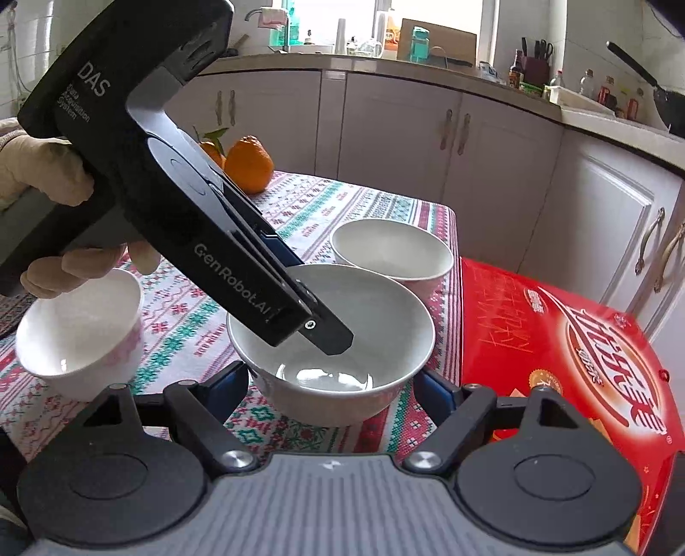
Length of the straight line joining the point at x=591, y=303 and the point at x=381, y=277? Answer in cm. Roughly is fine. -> roughly 38 cm
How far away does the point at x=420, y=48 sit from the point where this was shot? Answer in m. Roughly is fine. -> Around 0.96 m.
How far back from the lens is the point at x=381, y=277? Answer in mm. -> The depth is 192 mm.
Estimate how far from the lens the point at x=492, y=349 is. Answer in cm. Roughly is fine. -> The camera is 27 cm from the point at x=492, y=349.
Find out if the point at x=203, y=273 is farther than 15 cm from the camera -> No
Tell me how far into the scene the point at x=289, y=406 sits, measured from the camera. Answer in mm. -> It's about 128 mm away.
